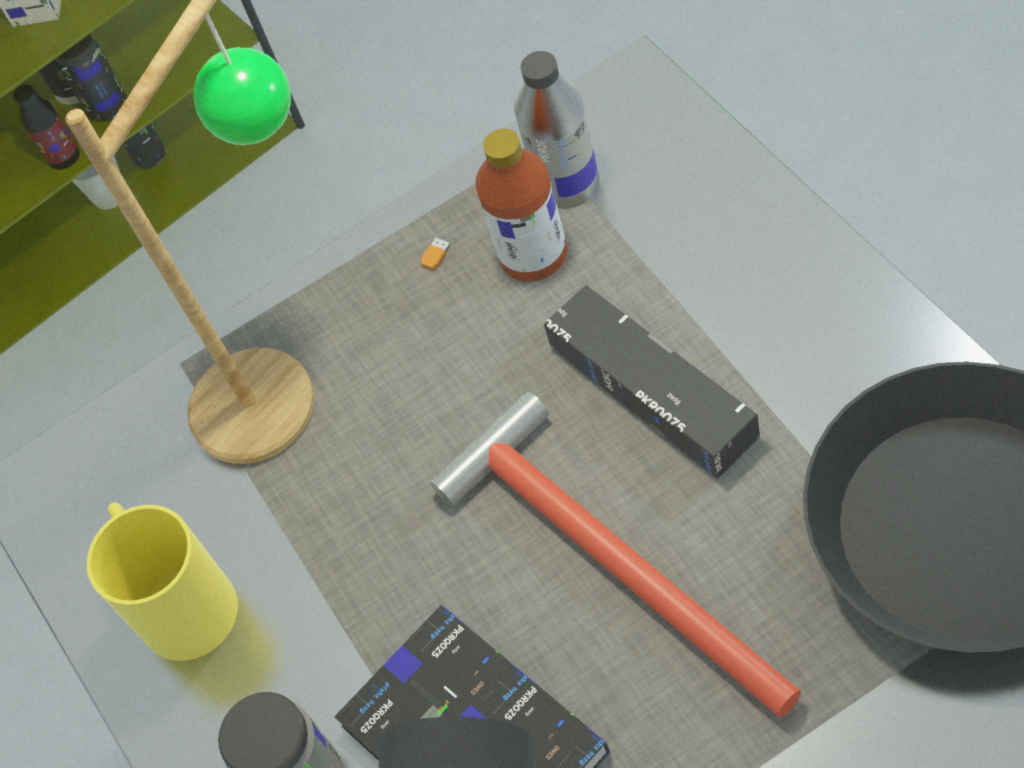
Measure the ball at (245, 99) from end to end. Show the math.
True size: about 6.9 cm
Opposite edges: (207, 61), (276, 130)
Apparent size = sqrt((276 - 207)^2 + (130 - 61)^2) = 98 px
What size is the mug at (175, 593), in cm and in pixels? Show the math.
True size: about 13.4 cm
Opposite edges: (108, 521), (220, 642)
Apparent size = sqrt((220 - 108)^2 + (642 - 521)^2) = 165 px
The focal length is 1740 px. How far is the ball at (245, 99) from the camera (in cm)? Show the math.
Depth = focal length * true size / apparent size = 1740 * 6.9 / 98 = 122.5 cm
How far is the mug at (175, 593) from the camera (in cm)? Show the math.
Depth = focal length * true size / apparent size = 1740 * 13.4 / 165 = 141.3 cm
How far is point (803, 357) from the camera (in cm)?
142.1
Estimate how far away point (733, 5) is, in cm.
263.7
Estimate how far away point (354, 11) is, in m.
2.771
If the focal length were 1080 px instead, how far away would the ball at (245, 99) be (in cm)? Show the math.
Depth = focal length * true size / apparent size = 1080 * 6.9 / 98 = 76.0 cm
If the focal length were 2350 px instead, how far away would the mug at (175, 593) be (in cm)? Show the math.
Depth = focal length * true size / apparent size = 2350 * 13.4 / 165 = 190.8 cm
